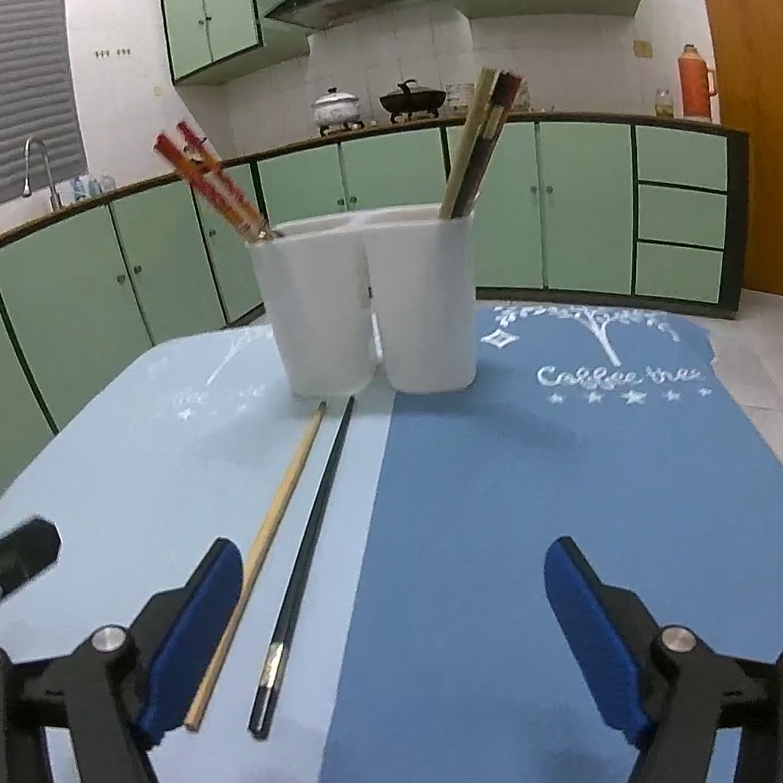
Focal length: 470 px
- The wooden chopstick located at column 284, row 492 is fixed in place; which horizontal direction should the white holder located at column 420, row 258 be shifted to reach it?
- left
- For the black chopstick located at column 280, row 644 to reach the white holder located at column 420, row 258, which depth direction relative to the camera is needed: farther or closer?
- farther
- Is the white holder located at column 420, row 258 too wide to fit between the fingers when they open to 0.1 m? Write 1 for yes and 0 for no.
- 0
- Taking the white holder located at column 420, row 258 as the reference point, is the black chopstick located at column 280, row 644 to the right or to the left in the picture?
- left
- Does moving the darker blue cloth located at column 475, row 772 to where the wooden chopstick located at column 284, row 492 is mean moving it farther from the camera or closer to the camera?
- farther
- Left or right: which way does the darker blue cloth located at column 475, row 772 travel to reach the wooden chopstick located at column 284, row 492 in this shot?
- left
